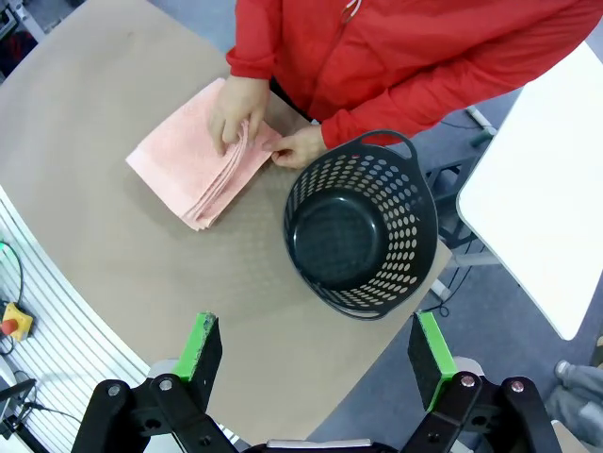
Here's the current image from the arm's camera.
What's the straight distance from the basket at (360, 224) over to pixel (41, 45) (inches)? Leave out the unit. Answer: 39
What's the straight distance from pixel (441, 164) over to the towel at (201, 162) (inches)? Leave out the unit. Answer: 59
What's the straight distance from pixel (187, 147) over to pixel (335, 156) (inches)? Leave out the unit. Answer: 12
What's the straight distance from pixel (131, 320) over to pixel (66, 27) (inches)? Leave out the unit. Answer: 32
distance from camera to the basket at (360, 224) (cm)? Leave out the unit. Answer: 69
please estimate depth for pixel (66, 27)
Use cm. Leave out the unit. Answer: 66
